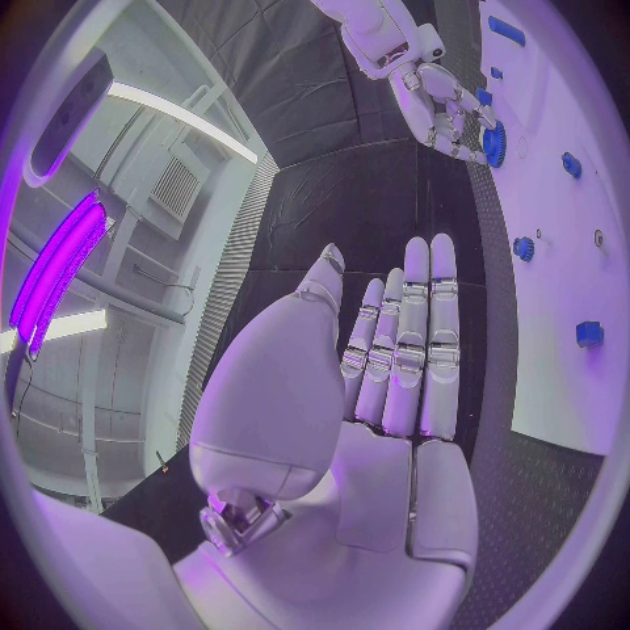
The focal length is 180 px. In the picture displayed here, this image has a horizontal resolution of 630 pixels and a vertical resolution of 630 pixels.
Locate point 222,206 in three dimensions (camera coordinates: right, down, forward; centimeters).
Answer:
(-106.5, -97.8, 170.8)

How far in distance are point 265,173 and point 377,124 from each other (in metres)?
1.033

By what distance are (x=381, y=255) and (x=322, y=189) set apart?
535 millimetres

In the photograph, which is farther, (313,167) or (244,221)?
(244,221)

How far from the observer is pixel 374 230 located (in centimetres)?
76.8

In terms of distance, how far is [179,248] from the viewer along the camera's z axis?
1.742 m

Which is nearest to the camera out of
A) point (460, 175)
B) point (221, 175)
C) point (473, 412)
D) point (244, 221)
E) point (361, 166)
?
point (473, 412)

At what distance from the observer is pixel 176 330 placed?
63.36 inches

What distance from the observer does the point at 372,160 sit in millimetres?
852

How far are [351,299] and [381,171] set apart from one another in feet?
1.960

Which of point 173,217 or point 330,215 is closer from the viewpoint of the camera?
point 330,215

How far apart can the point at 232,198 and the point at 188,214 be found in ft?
2.117

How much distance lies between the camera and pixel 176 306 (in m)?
1.667

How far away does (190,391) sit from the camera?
125.4 cm

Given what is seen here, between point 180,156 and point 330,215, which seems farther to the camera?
point 180,156

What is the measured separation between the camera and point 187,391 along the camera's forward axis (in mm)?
1273

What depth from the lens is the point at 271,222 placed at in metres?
1.153

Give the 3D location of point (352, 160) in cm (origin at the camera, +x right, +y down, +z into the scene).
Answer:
(20.6, -74.7, 92.1)

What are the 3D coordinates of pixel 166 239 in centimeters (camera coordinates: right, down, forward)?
(-179.0, -72.4, 160.2)

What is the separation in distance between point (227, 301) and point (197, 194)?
4.749ft

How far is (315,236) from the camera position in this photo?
0.931 meters

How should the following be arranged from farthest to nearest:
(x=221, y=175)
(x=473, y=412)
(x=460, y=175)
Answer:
1. (x=221, y=175)
2. (x=460, y=175)
3. (x=473, y=412)

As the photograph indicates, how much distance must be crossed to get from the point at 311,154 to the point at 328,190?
0.352 m
